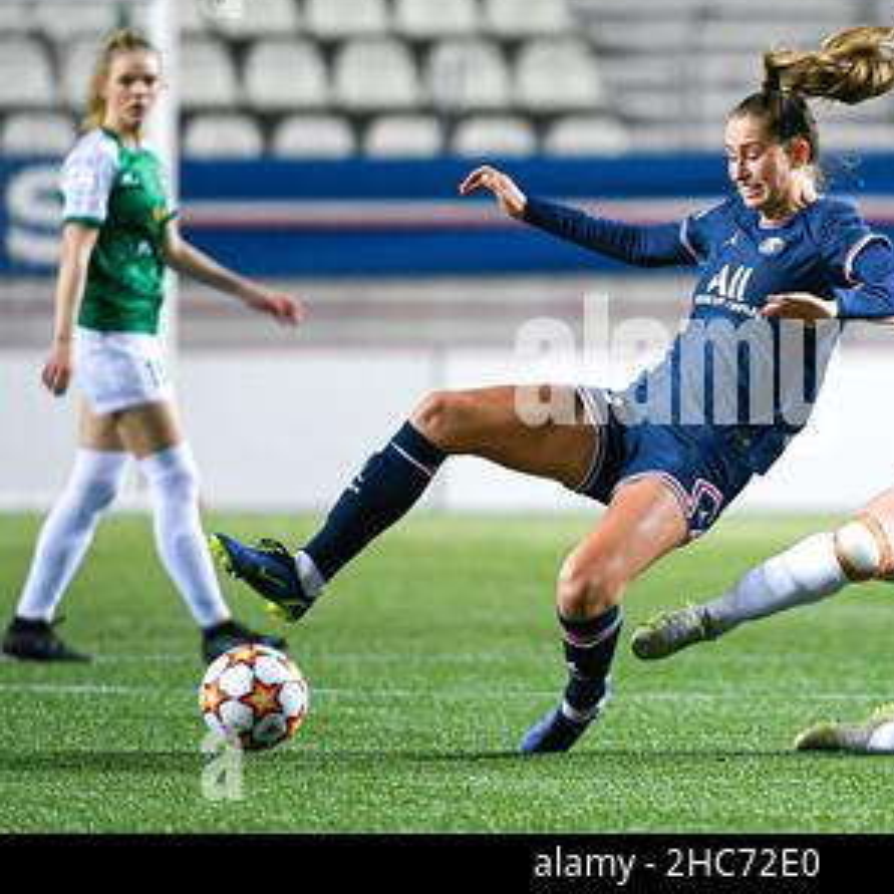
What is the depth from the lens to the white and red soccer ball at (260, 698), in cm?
1295.3
